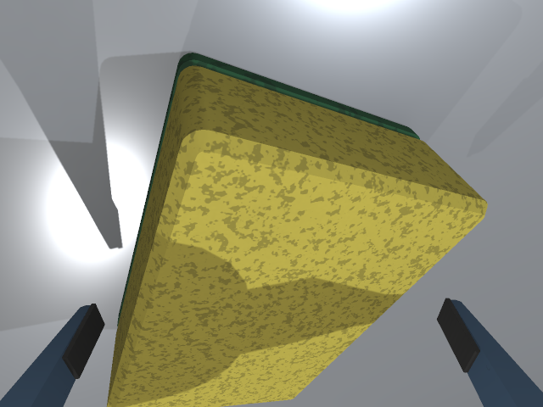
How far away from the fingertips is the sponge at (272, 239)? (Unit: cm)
4.0 centimetres
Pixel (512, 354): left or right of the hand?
Right
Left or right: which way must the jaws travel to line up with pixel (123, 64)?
Left
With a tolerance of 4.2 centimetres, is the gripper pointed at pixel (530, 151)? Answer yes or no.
No
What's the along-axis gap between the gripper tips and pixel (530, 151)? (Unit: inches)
1.5 inches
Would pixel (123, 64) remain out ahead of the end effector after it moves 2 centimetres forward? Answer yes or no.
No
